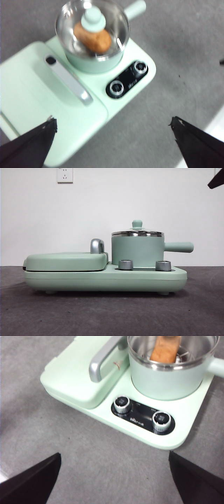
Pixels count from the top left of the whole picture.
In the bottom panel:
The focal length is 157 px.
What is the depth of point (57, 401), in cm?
44.8
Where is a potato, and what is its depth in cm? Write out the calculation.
Position in the image: (164, 350)
Edges: (155, 345), (177, 351)
Apparent size = √((177 - 155)² + (351 - 345)²) = 23 px
True size ≈ 4.2 cm
Distance from the camera = focal length × true size / apparent size = 157 × 4.2 / 23 = 28.7 cm
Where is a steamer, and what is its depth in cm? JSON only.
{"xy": [168, 379], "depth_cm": 27.4}
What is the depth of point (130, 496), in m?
0.296
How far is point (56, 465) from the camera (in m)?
0.114
